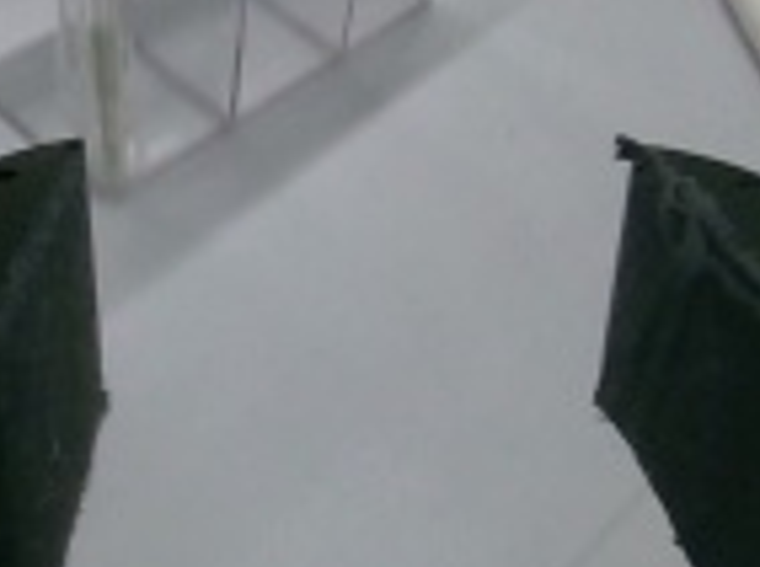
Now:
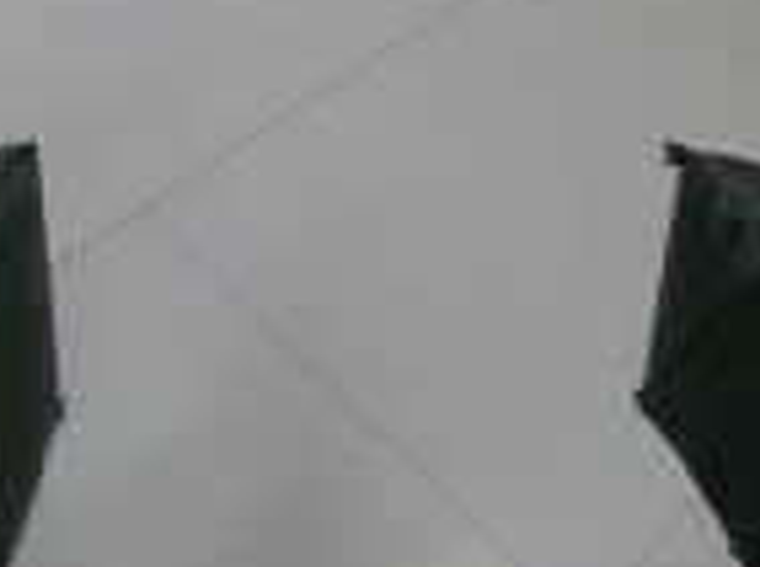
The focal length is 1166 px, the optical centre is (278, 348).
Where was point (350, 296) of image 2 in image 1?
out of view
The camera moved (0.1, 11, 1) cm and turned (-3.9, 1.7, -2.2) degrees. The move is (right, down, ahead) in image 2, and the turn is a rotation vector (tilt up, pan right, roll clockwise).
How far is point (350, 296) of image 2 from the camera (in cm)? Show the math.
In image 1: out of view, so can't triangulate
Depth by eye ~ 18.4 cm
